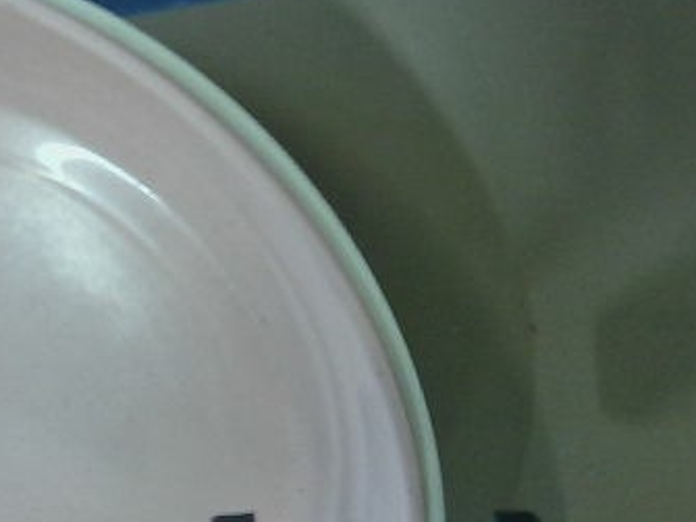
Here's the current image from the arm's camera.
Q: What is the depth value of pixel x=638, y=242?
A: 168 mm
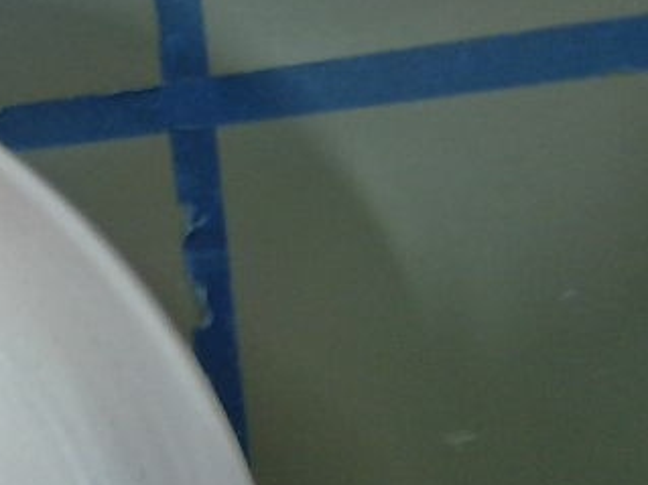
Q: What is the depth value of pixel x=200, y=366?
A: 204 mm
